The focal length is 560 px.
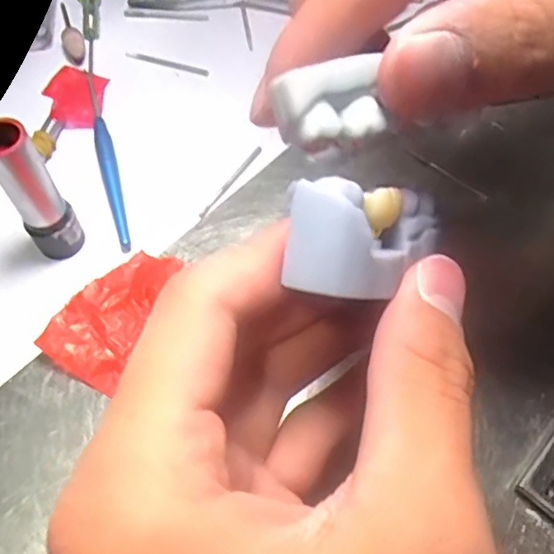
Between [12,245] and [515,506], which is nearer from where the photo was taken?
[515,506]

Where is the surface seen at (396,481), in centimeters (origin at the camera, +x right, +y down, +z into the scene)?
(2.0, 3.5, 9.5)

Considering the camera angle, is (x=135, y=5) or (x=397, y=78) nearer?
(x=397, y=78)

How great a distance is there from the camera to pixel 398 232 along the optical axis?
0.133 metres

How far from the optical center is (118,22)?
29.9cm

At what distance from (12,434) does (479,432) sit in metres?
0.159

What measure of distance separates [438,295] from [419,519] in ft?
0.173

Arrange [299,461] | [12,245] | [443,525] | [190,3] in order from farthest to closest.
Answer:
[190,3] > [12,245] > [299,461] > [443,525]

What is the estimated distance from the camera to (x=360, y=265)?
0.392 ft

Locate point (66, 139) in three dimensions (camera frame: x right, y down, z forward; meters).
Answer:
(-0.096, -0.062, 0.258)

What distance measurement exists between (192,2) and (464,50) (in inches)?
8.85

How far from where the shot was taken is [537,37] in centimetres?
11.1

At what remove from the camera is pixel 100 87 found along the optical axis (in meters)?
0.273

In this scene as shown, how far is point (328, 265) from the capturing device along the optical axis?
120 millimetres

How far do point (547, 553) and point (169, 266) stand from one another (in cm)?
15.9

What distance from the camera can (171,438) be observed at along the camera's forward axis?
0.304 feet

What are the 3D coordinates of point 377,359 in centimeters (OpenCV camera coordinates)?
(2.1, 1.7, 11.5)

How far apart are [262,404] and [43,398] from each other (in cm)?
9.6

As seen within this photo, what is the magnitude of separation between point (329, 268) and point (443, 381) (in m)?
0.033

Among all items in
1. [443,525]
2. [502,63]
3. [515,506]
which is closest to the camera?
[443,525]

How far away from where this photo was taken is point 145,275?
216 mm

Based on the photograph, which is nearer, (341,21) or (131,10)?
(341,21)

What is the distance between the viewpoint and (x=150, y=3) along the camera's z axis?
0.299 metres
